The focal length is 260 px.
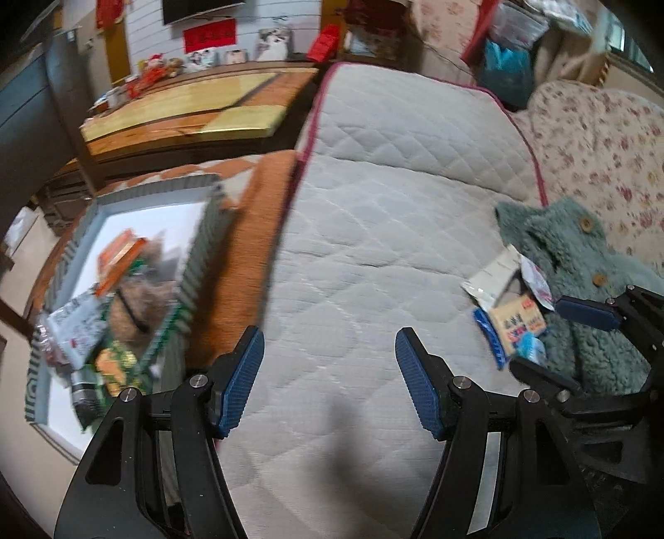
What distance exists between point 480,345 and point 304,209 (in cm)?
27.7

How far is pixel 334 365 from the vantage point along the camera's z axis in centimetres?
21.8

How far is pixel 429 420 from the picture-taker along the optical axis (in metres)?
0.069

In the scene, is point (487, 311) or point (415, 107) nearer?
point (487, 311)

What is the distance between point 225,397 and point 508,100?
1179mm

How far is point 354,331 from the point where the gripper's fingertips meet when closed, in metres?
0.112

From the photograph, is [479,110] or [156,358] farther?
[479,110]

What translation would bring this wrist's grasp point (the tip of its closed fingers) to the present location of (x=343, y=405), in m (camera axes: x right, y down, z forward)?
(0.012, 0.078, 0.065)

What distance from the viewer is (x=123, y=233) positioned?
0.665ft

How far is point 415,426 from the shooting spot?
0.183 meters

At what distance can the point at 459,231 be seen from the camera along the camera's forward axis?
13.65 inches

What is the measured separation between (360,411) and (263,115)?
603 mm

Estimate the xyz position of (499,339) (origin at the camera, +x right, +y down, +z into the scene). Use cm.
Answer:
(18.0, 7.1, 22.0)

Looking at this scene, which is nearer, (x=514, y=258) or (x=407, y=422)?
(x=407, y=422)

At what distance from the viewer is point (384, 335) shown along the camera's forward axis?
9.28 inches

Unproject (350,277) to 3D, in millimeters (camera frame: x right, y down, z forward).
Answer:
(23, 5, 276)

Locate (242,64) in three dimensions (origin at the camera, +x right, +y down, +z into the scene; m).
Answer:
(-0.634, -1.511, 1.324)

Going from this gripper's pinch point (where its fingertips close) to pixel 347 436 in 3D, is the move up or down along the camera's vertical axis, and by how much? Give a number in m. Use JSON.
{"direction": "down", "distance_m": 0.100}

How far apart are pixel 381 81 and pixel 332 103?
0.527 ft

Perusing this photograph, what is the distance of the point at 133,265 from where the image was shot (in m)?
0.177

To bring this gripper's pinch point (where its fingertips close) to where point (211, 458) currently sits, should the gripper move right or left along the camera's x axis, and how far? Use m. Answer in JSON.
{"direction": "left", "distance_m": 0.029}

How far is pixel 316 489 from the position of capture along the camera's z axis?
149 mm

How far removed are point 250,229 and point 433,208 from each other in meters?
0.272

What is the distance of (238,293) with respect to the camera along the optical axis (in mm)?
232

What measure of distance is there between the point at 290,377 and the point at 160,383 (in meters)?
0.111

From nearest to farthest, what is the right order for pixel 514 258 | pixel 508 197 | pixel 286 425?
pixel 286 425 < pixel 514 258 < pixel 508 197

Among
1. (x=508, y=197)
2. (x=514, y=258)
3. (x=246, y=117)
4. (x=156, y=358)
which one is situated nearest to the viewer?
(x=156, y=358)
